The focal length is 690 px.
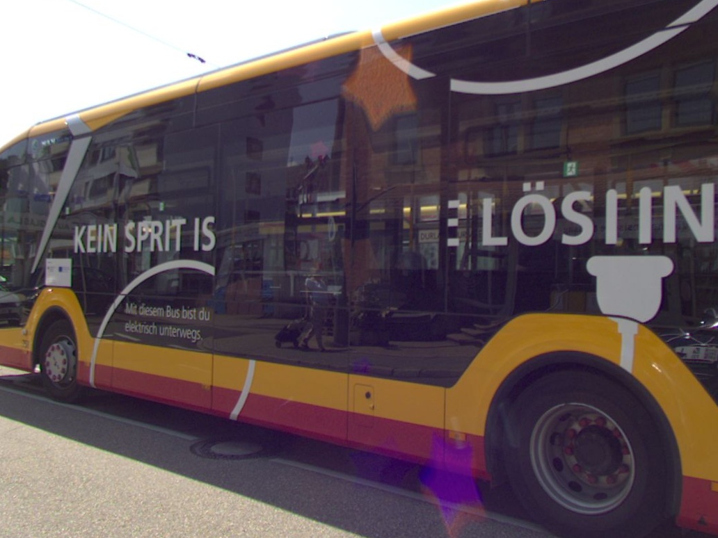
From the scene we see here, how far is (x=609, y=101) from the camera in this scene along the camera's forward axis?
377cm

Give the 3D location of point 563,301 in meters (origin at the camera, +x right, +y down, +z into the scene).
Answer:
(1.14, 0.17, 3.93)

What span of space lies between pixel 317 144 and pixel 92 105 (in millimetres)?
3143

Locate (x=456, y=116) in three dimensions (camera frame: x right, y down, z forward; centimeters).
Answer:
(61, -94, 438)

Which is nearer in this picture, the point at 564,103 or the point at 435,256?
the point at 564,103

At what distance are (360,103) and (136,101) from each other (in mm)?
2841

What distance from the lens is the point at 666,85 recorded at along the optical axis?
149 inches

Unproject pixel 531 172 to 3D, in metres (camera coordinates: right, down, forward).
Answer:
(0.99, -0.54, 4.02)

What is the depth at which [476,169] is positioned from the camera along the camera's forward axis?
6.37 meters

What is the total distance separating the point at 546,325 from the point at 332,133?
87.7 inches

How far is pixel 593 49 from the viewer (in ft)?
12.3

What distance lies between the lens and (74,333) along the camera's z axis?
7641 millimetres

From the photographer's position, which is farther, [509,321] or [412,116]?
[412,116]

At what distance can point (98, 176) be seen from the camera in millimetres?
7112

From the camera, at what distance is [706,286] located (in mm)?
3479

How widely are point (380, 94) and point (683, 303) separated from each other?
238 centimetres

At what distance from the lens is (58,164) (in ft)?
24.3

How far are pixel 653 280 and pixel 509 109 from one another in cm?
138

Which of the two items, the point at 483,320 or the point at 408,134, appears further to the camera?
the point at 408,134

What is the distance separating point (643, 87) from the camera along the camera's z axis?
12.8 feet

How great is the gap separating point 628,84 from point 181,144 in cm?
392

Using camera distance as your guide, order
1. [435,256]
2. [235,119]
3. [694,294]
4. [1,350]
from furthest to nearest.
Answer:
[1,350] > [235,119] > [435,256] > [694,294]

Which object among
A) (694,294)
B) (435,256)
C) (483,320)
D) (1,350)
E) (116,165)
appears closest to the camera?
(694,294)
